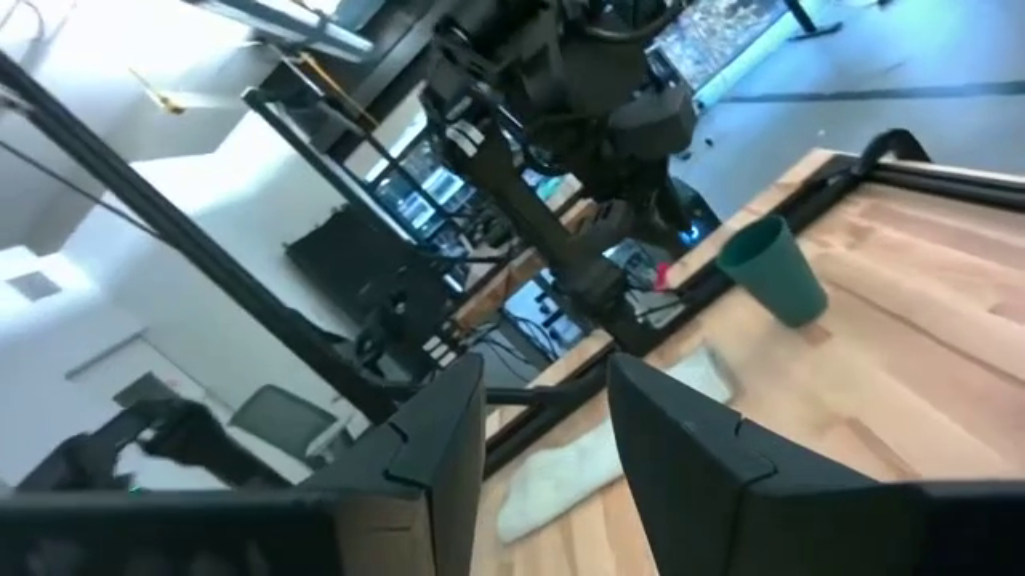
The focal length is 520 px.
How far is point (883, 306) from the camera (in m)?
0.503
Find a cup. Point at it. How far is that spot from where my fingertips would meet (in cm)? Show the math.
Where the fingertips would meet: at (560, 374), depth ≈ 10.9 cm
Cup: at (763, 261), depth ≈ 52.9 cm
Ahead = object depth - fingertip depth = 52.9 - 10.9 = 42.0 cm
Right of the fingertips ≈ 24.7 cm
Down from the fingertips ≈ -4.3 cm
Total distance = √(ahead² + right² + down²) = √(42.0² + 24.7² + (-4.3)²) = 48.9 cm
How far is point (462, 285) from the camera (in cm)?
211.8
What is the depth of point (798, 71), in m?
3.713
